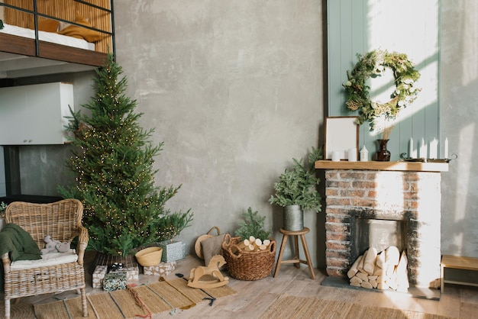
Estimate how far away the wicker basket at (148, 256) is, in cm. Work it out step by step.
Edge pixels: (134, 256), (161, 256)
Real span ≈ 28.1 cm
Apparent span = 161 - 134 = 27 px
Focal length ≈ 460 px
Depth = focal length * real span / apparent span = 460 * 28.1 / 27 = 478.7 cm
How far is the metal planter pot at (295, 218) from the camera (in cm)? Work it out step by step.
Edge pixels: (293, 204), (293, 231)
Real span ≈ 26.2 cm
Apparent span = 231 - 204 = 27 px
Depth = focal length * real span / apparent span = 460 * 26.2 / 27 = 446.4 cm
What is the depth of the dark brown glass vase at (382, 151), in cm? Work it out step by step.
Edge pixels: (383, 138), (383, 161)
Real span ≈ 20.8 cm
Apparent span = 161 - 138 = 23 px
Depth = focal length * real span / apparent span = 460 * 20.8 / 23 = 416.0 cm
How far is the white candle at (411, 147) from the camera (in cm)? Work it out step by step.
Edge pixels: (411, 137), (411, 158)
Real span ≈ 18.7 cm
Apparent span = 158 - 137 = 21 px
Depth = focal length * real span / apparent span = 460 * 18.7 / 21 = 409.6 cm
